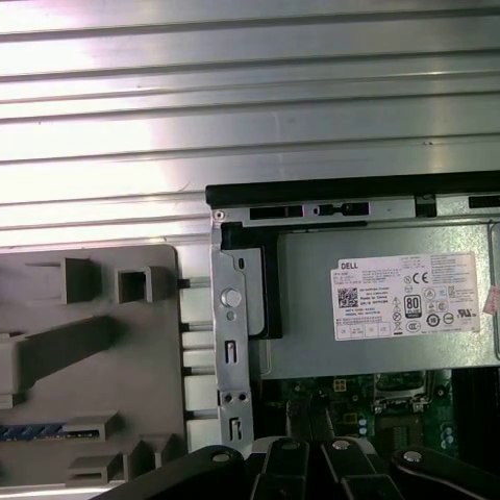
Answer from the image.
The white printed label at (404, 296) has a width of 41 mm.
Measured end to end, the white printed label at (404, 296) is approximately 76 mm.
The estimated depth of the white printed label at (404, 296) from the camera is 218 mm.
